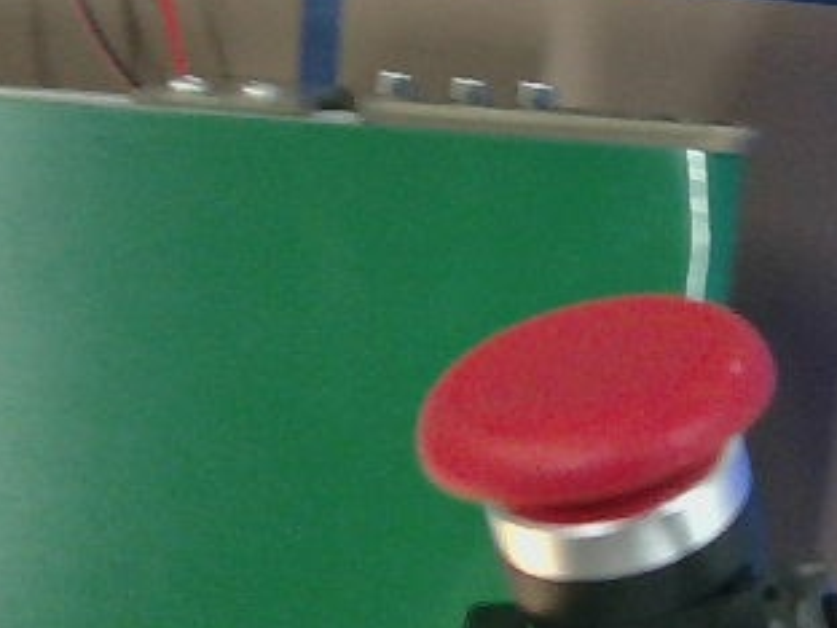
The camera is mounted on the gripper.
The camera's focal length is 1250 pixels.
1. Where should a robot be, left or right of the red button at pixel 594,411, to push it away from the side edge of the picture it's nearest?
Right.
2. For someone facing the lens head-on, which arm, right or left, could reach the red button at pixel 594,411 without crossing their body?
Left.
